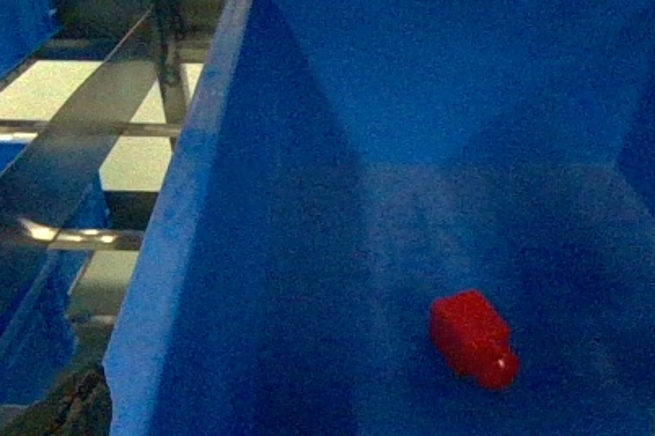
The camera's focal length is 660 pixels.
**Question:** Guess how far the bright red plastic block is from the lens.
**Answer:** From the lens, the bright red plastic block is about 37.8 cm away.

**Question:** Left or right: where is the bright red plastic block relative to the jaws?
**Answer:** The bright red plastic block lies to the gripper's right.

